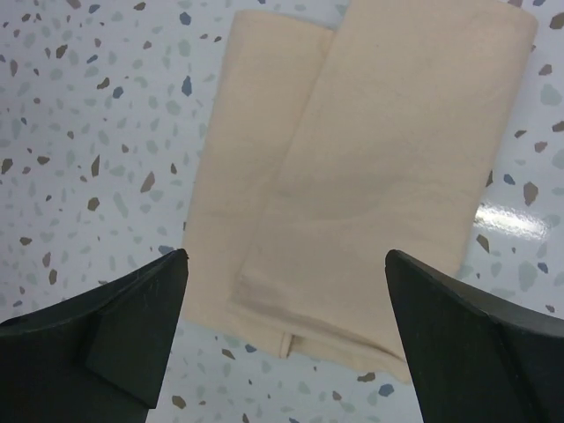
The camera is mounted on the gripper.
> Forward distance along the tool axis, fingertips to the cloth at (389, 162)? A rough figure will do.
0.14 meters.
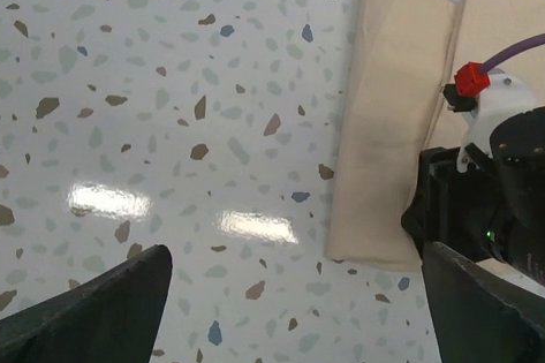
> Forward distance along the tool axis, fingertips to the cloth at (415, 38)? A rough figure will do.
0.35 meters.
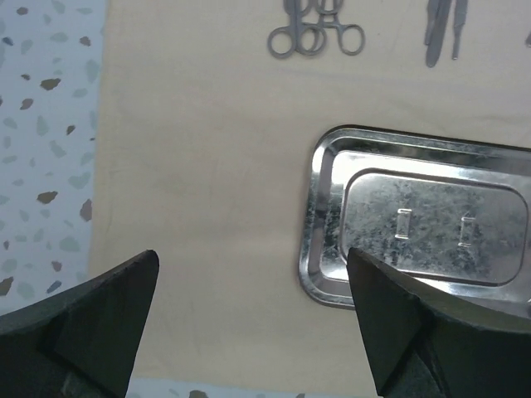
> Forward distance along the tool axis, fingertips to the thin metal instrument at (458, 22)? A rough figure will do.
0.24 meters.
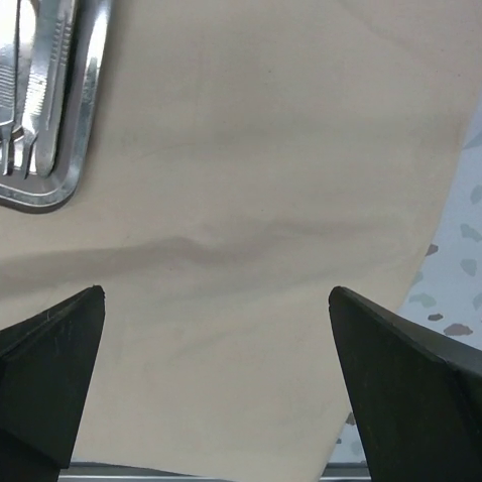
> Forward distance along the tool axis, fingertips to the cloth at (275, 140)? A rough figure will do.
0.11 meters.
